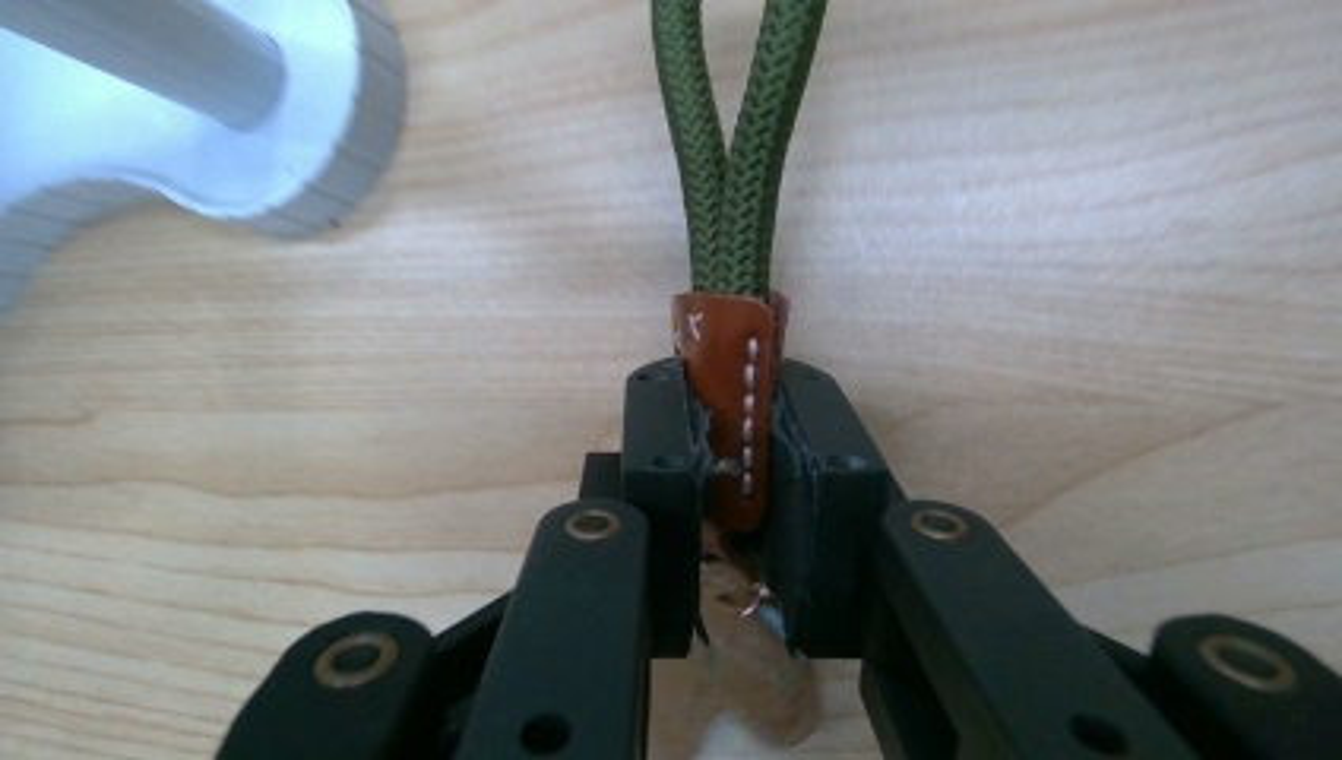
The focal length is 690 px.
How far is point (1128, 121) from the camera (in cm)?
11.6
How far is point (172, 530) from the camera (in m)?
0.161
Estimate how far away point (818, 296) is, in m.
0.128
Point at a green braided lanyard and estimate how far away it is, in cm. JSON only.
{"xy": [729, 182], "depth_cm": 8.9}
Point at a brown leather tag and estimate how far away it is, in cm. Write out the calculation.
Position in the image: (729, 324)
Edges: (731, 296), (731, 530)
Size in the image = 530 - 296 = 234 px
Real size ≈ 3.2 cm
Depth = focal length × real size / size in the image = 690 × 3.2 / 234 = 9.4 cm
